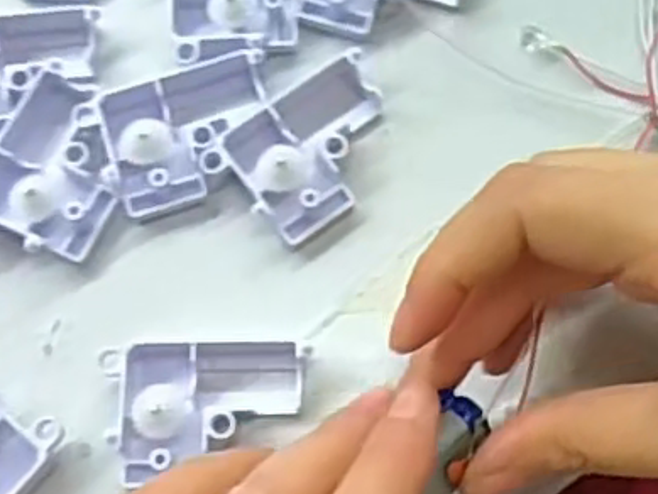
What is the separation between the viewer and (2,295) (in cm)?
26.9

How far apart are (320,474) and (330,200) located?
0.091 m

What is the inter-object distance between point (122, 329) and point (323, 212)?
6.2cm

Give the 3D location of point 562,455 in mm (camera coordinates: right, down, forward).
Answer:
(50, 45, 212)

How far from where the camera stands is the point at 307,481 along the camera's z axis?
196 millimetres

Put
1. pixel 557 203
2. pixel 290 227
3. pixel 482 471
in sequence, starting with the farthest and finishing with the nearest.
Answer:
1. pixel 290 227
2. pixel 482 471
3. pixel 557 203

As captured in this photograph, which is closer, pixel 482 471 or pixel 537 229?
pixel 537 229

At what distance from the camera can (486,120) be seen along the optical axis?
0.278m

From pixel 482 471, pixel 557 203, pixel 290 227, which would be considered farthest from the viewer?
pixel 290 227

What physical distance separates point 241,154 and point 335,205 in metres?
0.029

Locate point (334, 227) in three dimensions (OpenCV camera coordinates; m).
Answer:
(0.001, -0.005, 0.270)

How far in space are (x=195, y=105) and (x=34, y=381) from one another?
0.086m

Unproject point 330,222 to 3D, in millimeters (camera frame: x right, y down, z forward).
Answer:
(1, -7, 268)

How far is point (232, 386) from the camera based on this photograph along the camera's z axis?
259mm

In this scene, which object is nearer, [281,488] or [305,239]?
[281,488]

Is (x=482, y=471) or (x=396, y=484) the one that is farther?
(x=482, y=471)

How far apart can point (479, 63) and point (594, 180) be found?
0.326 feet

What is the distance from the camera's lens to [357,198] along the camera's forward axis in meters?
0.273

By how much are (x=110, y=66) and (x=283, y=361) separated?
102mm

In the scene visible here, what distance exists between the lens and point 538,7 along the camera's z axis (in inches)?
11.28

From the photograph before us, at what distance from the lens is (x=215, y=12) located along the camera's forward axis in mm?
278

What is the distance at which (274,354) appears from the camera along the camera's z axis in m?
0.251

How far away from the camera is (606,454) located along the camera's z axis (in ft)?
0.685
